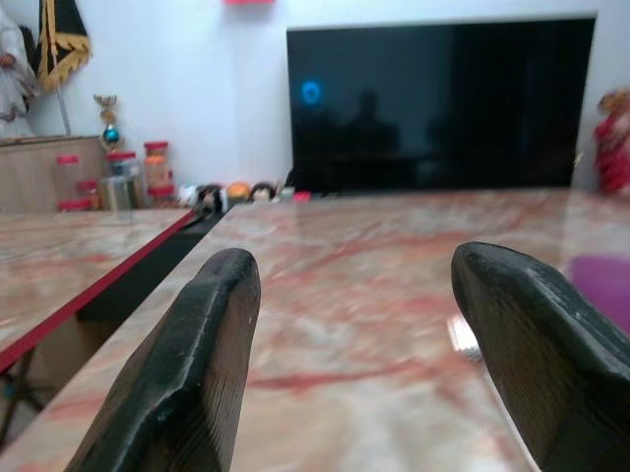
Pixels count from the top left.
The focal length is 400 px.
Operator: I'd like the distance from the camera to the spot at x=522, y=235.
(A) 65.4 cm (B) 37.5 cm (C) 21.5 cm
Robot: A
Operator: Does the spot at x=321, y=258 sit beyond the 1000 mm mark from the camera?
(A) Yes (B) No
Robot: B
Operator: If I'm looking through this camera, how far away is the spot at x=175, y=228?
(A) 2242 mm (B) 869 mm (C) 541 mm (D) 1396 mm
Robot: B
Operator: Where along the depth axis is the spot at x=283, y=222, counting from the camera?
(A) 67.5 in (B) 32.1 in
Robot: B
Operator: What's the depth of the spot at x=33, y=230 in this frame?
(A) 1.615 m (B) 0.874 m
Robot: B
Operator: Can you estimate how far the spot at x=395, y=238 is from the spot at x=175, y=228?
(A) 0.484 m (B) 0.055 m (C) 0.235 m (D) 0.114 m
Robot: A
